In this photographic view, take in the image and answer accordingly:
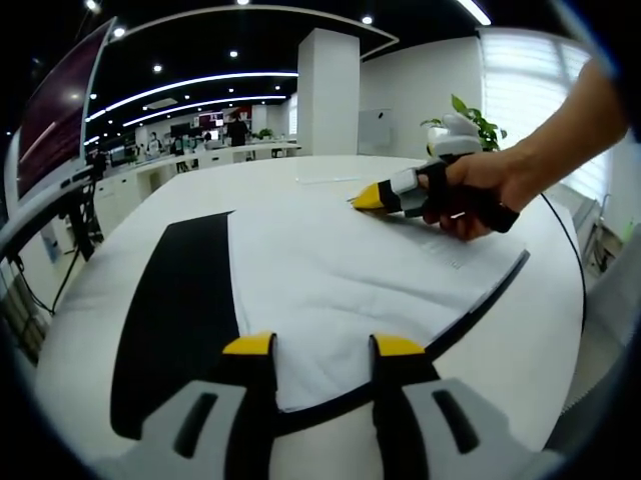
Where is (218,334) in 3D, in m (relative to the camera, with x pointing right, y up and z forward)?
(-0.070, -0.065, 0.120)

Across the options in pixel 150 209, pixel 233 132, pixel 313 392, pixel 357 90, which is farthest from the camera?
pixel 233 132

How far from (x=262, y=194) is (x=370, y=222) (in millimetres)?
240

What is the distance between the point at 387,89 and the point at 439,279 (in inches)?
150.57

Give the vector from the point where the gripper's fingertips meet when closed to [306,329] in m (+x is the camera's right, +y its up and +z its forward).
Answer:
(-0.014, 0.000, 0.011)

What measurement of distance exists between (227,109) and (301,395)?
7.421m

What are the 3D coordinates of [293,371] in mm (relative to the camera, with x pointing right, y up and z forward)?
(-16, -73, 99)

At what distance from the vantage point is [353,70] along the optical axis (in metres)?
2.296

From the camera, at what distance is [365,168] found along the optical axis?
71.7 cm

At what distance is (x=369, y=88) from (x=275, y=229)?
414.4cm

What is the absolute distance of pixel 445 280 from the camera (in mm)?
160

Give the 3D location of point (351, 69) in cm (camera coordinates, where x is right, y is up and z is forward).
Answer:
(40.9, 244.8, 227.9)

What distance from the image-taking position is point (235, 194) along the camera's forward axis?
415 millimetres

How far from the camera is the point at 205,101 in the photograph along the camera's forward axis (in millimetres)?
4713

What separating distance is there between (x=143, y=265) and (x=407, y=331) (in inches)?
10.80

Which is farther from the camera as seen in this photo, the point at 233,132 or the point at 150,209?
the point at 233,132

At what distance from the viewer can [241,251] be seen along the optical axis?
8.34 inches

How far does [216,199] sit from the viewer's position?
38.7 centimetres

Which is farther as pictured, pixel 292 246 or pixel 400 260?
pixel 292 246

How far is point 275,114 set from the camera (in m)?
5.989

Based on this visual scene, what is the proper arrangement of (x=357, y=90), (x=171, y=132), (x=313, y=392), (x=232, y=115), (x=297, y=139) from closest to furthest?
(x=313, y=392) → (x=357, y=90) → (x=297, y=139) → (x=171, y=132) → (x=232, y=115)

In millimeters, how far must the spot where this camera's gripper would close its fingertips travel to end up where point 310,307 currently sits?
33

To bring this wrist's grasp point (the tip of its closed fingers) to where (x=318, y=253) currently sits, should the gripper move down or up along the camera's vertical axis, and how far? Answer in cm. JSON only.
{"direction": "up", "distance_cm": 4.5}

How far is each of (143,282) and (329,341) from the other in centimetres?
19.3

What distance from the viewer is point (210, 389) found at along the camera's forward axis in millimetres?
54

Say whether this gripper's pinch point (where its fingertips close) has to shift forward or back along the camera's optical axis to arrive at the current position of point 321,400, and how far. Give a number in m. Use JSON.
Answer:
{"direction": "back", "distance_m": 0.031}
